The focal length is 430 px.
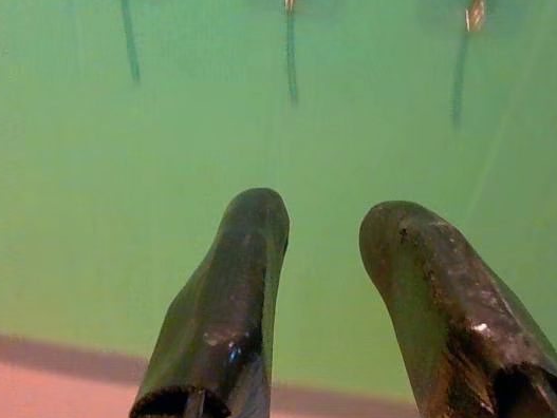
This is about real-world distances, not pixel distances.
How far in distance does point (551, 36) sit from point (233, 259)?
0.202 meters

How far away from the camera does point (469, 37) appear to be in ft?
0.647

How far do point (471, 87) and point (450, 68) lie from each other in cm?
1.5

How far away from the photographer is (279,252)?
0.088 metres

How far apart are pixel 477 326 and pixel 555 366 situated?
1.2 cm

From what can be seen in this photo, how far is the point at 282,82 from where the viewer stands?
220mm

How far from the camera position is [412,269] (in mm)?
73

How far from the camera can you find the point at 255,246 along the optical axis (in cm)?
7.2

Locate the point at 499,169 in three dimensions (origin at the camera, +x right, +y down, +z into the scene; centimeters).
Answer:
(12.0, -2.1, 22.7)

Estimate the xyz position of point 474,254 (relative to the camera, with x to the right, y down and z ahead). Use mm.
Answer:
(33, 8, 70)

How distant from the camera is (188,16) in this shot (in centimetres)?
21.0

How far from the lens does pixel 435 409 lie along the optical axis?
69 mm

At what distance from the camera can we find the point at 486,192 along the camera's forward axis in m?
0.235

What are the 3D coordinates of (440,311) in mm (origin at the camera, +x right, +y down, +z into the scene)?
(24, 15, 63)

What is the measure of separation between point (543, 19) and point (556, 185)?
0.089 meters

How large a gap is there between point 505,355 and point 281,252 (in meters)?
0.046

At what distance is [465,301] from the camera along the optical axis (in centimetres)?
6.2
